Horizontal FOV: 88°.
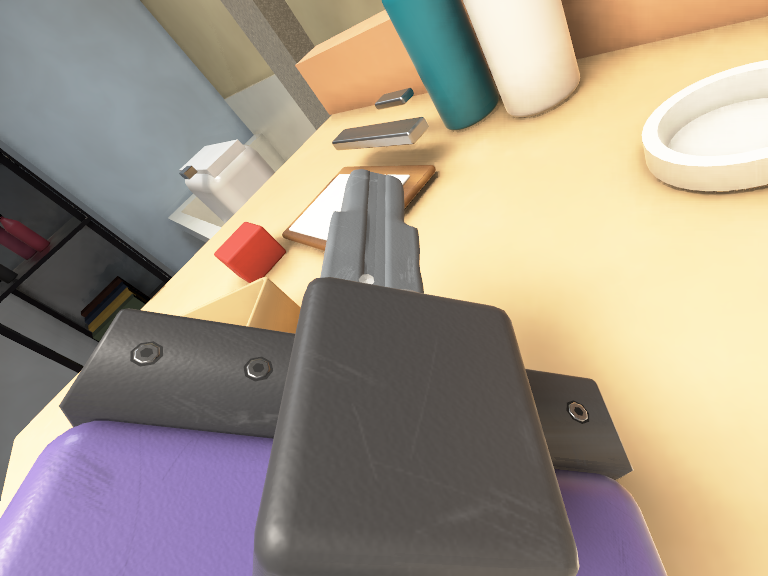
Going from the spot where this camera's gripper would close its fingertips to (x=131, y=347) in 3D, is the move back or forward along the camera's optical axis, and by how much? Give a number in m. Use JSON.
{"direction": "back", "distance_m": 0.090}

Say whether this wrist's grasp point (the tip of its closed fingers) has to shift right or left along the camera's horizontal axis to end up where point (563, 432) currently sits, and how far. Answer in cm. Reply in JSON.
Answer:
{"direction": "right", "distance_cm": 3.9}

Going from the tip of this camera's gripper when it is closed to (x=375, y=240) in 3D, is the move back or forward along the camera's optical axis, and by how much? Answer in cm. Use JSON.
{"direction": "back", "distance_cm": 3.8}

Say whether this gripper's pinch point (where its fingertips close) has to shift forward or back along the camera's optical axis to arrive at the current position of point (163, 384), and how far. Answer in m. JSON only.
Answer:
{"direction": "back", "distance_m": 0.093}

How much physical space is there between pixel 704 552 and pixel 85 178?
2.90m

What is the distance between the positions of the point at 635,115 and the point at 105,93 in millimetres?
2817

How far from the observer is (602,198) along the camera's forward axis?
22.9 cm

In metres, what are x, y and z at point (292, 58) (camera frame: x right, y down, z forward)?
(-0.259, -0.650, 1.127)

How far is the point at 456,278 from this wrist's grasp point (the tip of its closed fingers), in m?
0.11

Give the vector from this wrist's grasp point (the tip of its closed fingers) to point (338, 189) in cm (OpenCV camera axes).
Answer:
(-4.1, -6.9, 25.6)

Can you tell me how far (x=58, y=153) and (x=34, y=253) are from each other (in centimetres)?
57.2

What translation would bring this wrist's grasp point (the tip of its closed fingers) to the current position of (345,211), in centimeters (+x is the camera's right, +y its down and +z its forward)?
(-0.6, 0.9, -3.2)

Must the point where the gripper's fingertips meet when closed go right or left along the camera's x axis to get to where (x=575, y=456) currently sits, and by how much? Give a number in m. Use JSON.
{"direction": "right", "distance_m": 0.040}

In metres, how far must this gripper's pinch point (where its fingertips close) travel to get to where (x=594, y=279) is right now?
0.12

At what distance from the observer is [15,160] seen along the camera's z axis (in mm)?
1580

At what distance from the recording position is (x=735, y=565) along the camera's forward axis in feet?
0.38

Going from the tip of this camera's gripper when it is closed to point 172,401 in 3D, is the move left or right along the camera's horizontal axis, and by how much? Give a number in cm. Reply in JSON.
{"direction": "left", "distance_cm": 2.7}

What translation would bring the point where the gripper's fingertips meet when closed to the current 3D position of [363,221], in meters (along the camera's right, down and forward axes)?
(-0.001, 0.013, -0.035)

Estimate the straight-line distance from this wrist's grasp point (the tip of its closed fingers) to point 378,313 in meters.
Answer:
0.11

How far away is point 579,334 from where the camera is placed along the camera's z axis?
0.18m
